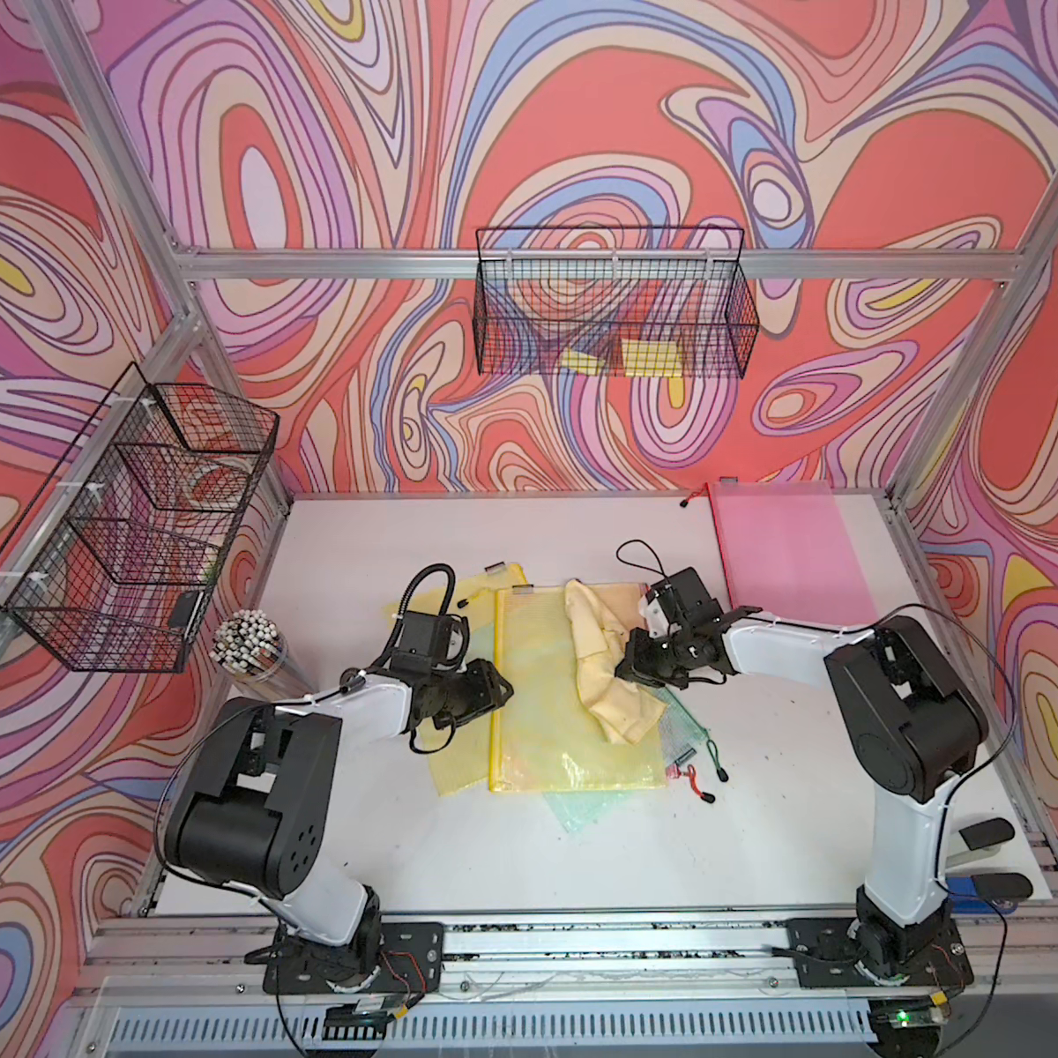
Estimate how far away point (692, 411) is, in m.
1.14
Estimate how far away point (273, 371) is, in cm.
106.1
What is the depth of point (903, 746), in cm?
51.8
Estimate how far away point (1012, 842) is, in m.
0.79
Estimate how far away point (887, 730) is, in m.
0.52
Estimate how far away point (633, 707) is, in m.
0.92
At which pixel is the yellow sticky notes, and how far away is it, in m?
(663, 361), 0.846 m
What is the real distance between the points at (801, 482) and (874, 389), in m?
0.22
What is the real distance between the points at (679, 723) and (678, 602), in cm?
21.2
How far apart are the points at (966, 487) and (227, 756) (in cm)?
113.0
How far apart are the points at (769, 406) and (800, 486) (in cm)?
20.9
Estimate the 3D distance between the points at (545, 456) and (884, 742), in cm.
81.7
